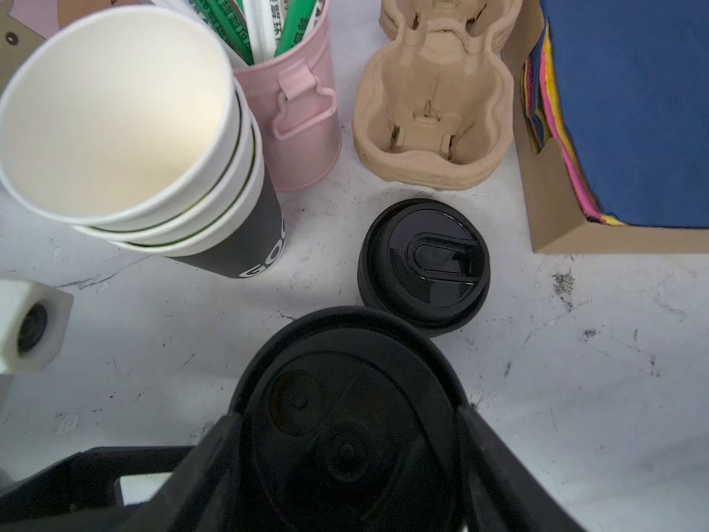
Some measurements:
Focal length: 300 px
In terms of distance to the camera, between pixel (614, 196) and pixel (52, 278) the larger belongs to pixel (52, 278).
